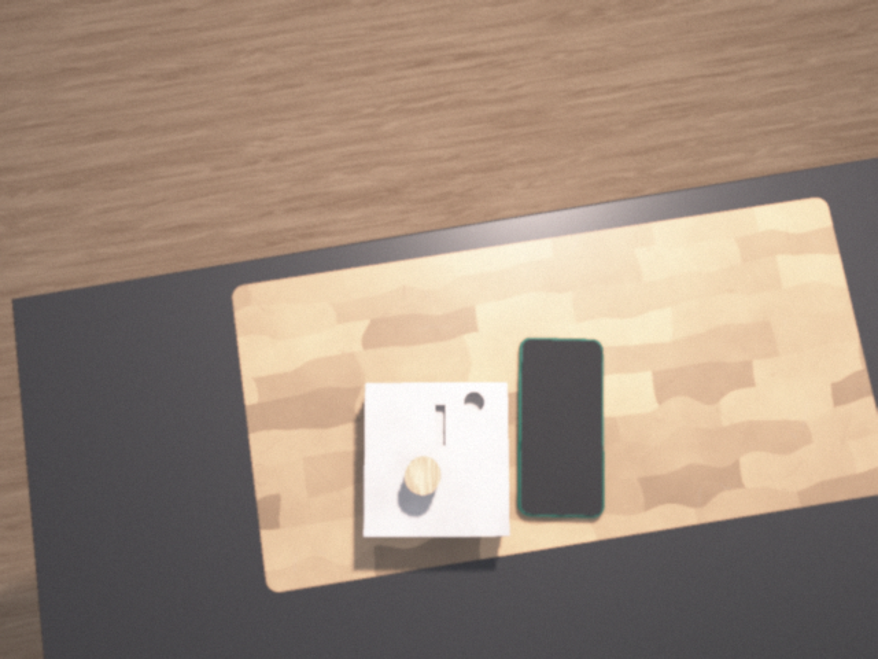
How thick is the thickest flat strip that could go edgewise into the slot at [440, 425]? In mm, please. 8 mm
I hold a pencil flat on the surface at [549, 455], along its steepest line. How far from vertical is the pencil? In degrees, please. 90 deg
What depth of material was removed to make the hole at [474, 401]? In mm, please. 14 mm
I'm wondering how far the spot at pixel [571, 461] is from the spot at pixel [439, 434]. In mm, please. 109 mm
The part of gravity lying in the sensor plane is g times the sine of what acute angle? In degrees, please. 8 deg
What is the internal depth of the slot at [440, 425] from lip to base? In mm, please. 9 mm
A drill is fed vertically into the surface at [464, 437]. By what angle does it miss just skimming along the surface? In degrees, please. 90 deg
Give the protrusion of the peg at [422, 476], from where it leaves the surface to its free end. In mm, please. 24 mm
